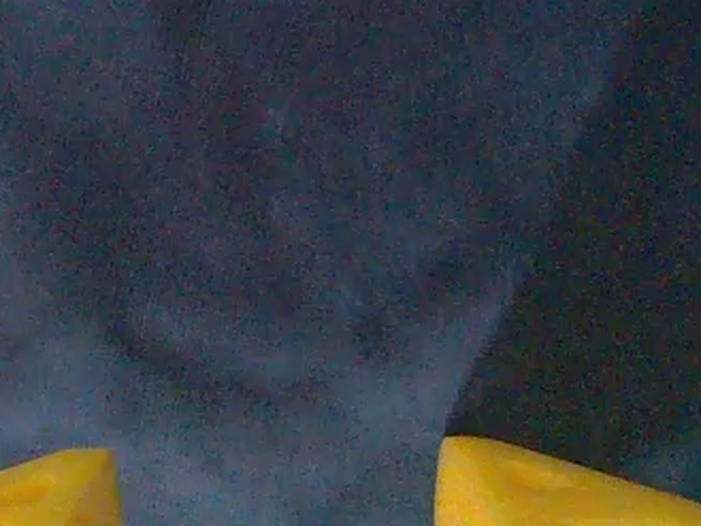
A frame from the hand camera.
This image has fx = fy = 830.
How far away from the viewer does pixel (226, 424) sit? 113 mm
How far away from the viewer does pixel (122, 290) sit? 107 mm
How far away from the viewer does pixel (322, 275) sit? 99 mm
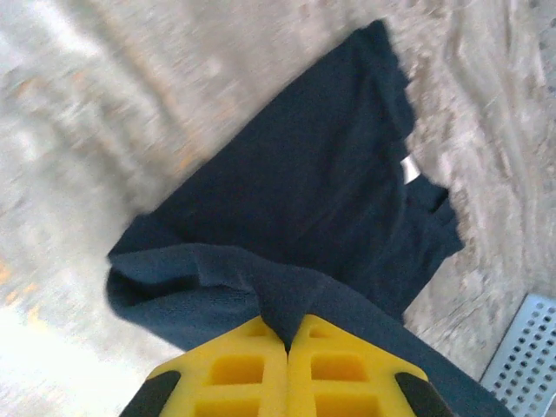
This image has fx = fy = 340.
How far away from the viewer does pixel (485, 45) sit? 348 mm
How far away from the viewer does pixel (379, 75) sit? 275 mm
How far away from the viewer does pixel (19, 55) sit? 172 mm
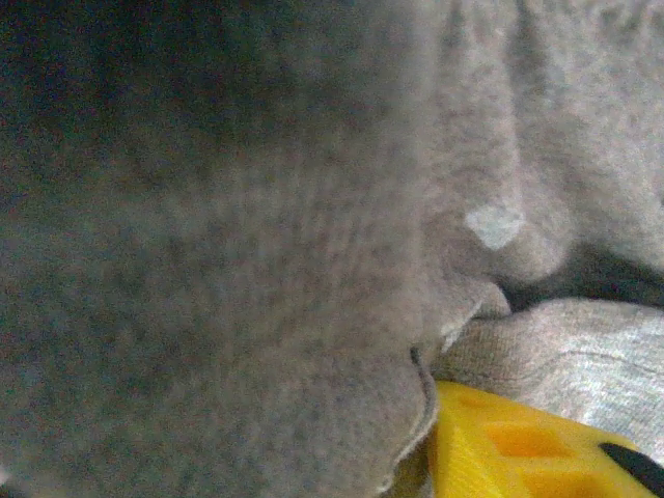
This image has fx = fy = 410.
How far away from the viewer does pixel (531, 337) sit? 107 mm
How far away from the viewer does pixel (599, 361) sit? 114 mm
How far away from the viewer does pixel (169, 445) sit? 65 mm
